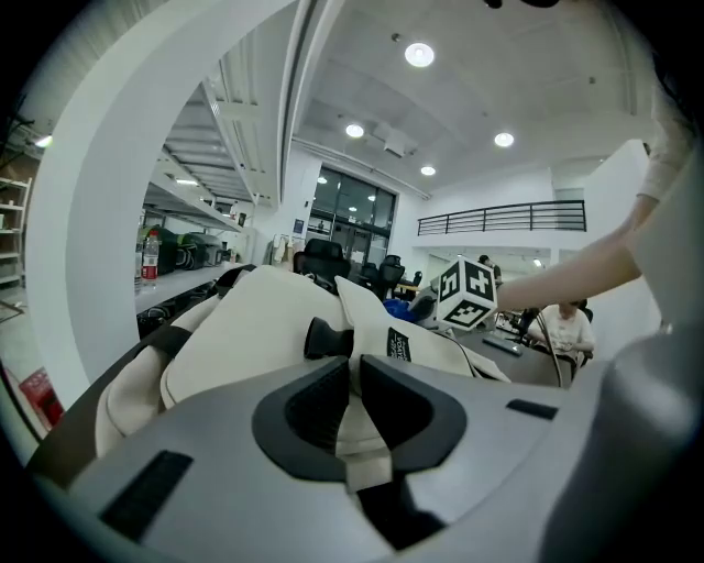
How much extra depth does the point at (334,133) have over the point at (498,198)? around 0.88 m
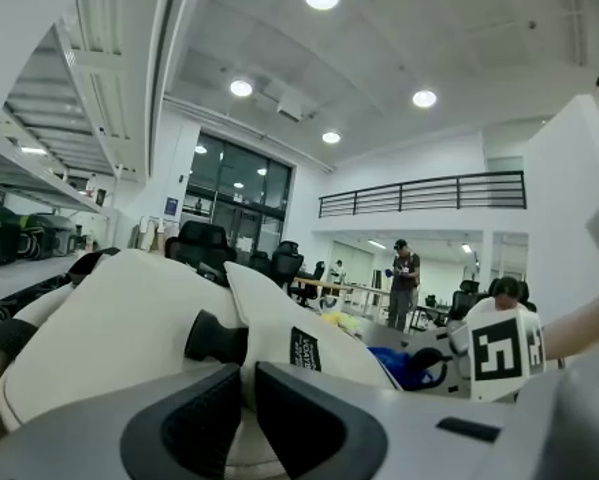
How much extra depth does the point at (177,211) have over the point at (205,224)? around 3.31 m
